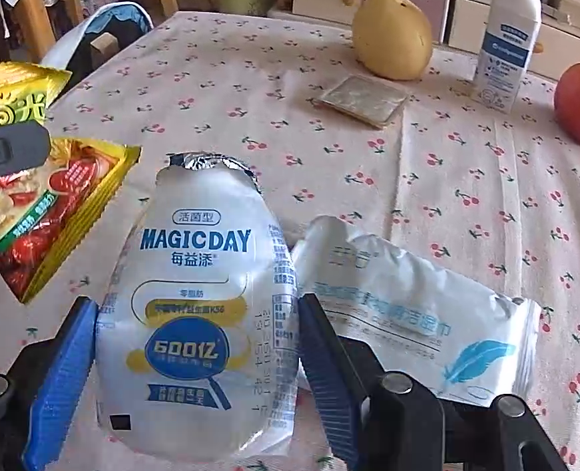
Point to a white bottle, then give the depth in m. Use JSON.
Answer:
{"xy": [508, 41], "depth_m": 0.296}

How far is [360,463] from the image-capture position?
0.069m

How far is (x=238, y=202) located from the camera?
127 mm

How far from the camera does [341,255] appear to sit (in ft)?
0.675

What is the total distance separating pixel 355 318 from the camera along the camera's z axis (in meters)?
0.180

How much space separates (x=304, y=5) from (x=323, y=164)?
1.235m

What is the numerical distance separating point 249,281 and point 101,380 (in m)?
0.050

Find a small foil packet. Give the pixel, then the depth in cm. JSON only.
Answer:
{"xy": [361, 98], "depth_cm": 31.9}

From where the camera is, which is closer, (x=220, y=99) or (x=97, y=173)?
(x=97, y=173)

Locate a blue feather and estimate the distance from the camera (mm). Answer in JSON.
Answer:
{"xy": [479, 361], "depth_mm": 166}

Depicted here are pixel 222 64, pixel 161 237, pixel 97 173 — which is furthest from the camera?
pixel 222 64

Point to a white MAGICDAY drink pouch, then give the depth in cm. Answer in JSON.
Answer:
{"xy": [198, 307], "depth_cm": 10.8}

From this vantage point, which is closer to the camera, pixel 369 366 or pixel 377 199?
pixel 369 366

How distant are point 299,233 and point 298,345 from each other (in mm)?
125

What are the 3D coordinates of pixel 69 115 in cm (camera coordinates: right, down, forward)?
(-18.5, -10.2, 30.3)

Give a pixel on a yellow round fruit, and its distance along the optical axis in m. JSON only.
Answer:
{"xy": [391, 38], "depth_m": 0.324}

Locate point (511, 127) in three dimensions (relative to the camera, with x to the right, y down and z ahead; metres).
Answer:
(0.209, -0.091, 0.329)

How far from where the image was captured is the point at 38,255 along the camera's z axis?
13.1 cm

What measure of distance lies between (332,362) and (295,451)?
90mm

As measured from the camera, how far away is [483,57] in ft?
1.054

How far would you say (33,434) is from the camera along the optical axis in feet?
0.199

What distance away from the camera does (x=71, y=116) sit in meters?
0.301
